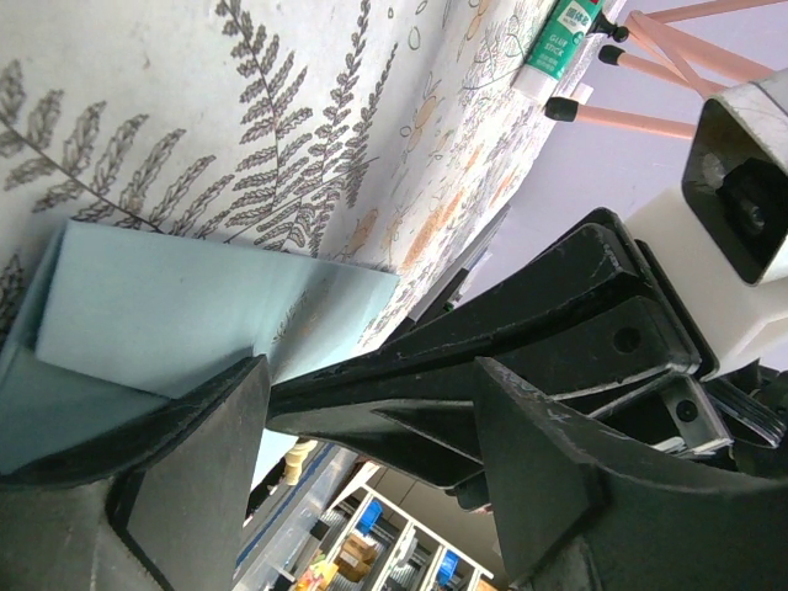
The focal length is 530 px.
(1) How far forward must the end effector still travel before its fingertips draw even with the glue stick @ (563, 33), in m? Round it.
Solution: Roughly 0.18 meters.
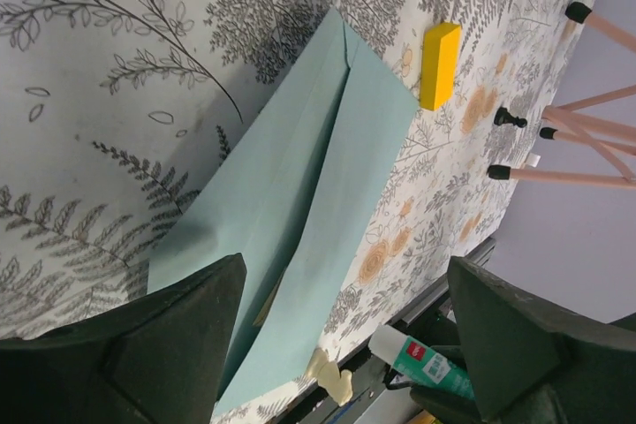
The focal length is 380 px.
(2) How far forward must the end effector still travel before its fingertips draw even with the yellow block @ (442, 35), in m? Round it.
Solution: Roughly 0.15 meters.
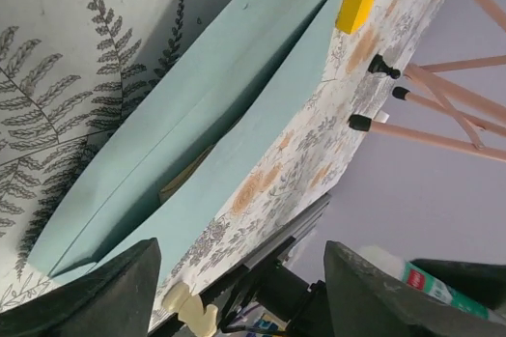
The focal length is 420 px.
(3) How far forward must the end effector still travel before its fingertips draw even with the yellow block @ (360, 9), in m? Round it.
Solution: Roughly 0.18 meters.
